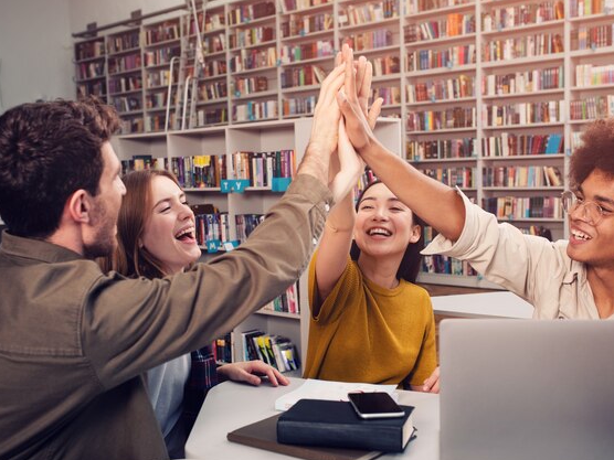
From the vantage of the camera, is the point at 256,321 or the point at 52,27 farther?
the point at 52,27

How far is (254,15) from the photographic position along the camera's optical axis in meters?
8.37

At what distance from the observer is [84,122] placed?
115 cm

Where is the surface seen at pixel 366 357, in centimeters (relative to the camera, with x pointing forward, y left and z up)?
(185, -17, -36)

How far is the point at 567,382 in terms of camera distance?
0.98 metres

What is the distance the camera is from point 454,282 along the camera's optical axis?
7.09m

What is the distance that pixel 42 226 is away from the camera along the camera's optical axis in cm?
114

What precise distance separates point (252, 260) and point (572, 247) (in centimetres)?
85

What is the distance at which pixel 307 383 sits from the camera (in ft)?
5.17

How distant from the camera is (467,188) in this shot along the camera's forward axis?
7.13m

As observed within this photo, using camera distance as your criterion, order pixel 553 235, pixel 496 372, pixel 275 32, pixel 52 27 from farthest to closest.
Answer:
pixel 52 27
pixel 275 32
pixel 553 235
pixel 496 372

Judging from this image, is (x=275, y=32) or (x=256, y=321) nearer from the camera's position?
(x=256, y=321)

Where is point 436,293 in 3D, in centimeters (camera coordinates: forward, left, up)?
(659, -130, -64)

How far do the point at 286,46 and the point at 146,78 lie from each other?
243 cm

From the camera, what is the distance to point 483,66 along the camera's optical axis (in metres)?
6.93

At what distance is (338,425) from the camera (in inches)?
44.2

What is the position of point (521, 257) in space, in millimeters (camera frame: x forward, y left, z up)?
(1662, -542, -70)

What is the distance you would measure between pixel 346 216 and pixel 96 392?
92 cm

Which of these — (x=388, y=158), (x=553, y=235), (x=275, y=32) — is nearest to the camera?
(x=388, y=158)

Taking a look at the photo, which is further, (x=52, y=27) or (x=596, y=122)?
(x=52, y=27)

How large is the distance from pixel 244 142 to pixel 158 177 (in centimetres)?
238

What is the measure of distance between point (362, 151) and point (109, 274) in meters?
0.74

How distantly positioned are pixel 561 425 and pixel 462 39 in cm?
672
